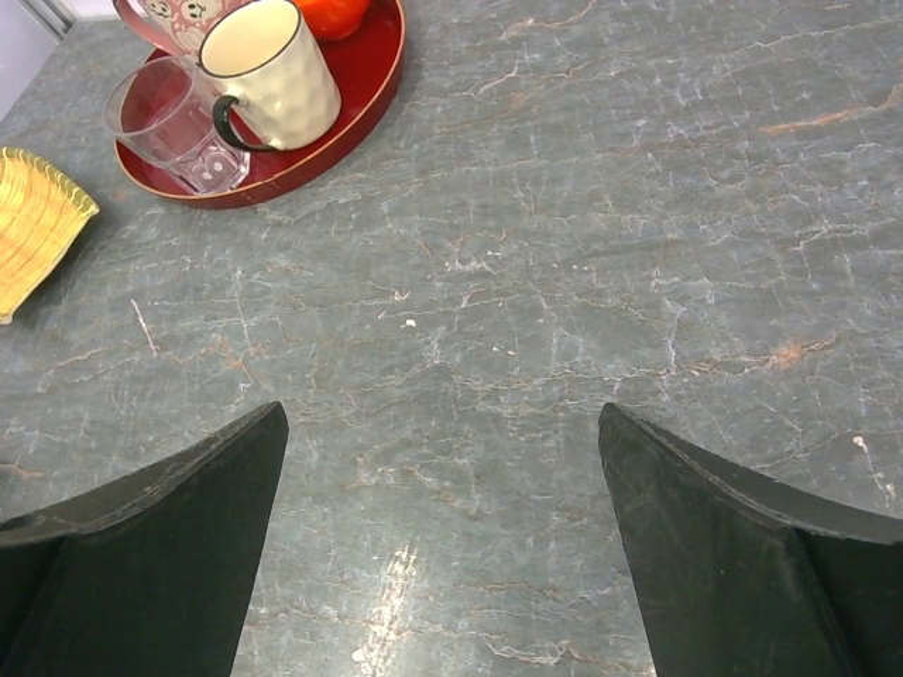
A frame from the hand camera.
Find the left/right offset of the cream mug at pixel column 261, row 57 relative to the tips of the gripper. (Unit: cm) left 14.4 cm
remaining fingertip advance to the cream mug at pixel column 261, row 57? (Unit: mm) approximately 371 mm
